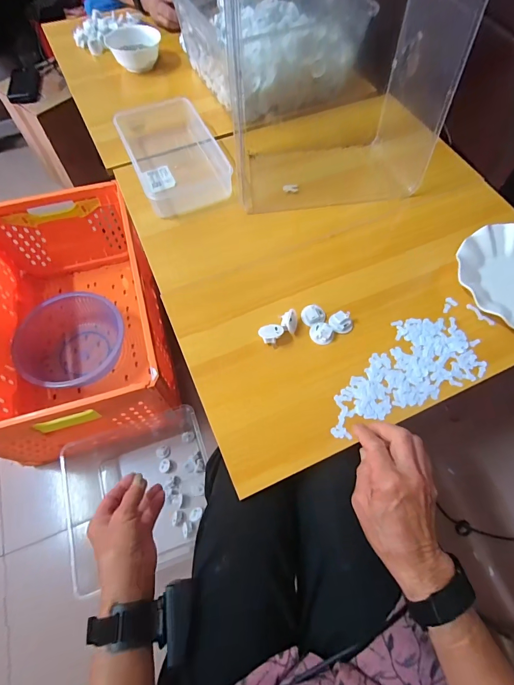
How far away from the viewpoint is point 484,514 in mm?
823

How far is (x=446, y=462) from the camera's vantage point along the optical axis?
34.69 inches

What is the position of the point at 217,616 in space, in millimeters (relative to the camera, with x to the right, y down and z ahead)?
(-43, 298, 375)

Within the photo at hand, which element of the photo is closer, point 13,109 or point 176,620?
point 176,620

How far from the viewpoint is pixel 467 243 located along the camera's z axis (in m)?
0.529

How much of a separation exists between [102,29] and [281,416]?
0.989 m

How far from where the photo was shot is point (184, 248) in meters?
0.541

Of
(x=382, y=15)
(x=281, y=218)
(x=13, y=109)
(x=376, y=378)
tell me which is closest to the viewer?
(x=376, y=378)

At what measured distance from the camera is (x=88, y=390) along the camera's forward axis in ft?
3.153

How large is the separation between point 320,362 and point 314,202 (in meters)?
0.295

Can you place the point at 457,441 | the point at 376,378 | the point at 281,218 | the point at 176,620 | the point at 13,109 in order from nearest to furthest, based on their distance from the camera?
the point at 176,620, the point at 376,378, the point at 281,218, the point at 457,441, the point at 13,109

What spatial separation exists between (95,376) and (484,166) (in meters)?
0.970

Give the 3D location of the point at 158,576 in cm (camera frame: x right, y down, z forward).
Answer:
(-19.3, 45.8, 67.7)

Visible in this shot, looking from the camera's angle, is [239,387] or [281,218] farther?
[281,218]

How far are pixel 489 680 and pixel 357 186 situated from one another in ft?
2.120

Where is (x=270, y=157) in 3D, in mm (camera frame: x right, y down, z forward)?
(25, -343, 641)

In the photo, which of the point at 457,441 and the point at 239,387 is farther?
the point at 457,441

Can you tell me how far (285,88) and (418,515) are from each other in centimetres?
72.1

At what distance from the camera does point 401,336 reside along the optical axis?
0.476 m

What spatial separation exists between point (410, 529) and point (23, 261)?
1.167 metres

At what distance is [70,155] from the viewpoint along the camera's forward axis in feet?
3.827

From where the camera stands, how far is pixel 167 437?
0.892m

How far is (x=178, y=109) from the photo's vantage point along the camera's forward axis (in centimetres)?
66.3
